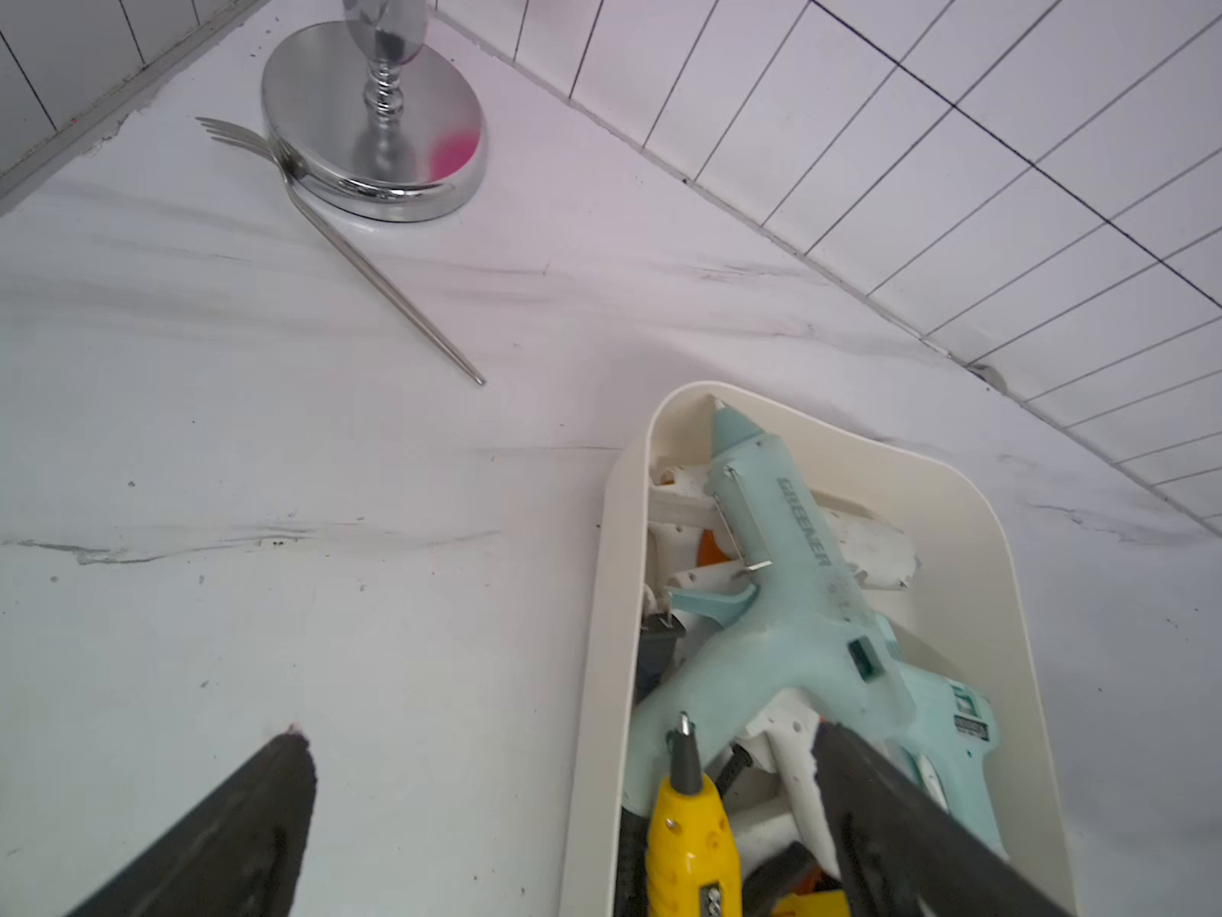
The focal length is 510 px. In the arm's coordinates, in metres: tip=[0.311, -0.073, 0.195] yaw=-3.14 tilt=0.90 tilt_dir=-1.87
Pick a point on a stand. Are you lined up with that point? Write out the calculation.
Stand: at (376, 135)
Spot straight below the gripper: (417, 702)
Error right in the picture ~ -0.056 m
Error up in the picture ~ 0.321 m
Picture right, in the arm's axes = (cos(yaw), sin(yaw)) = (cos(-3.14), sin(-3.14)) = (-1.000, -0.002)
Picture up, in the arm's axes = (-sin(yaw), cos(yaw)) = (0.002, -1.000)
Move = error right * picture right + error up * picture up = -0.056 * (-1.000, -0.002) + 0.321 * (0.002, -1.000) = (0.057, -0.321) m
Goal = tip + move = (0.311, -0.073) + (0.057, -0.321) = (0.368, -0.394) m
Distance to move = sqrt(0.057**2 + (-0.321)**2) = 0.326 m
Lined up (within 0.02 m)? 0.326 >= 0.02, so no
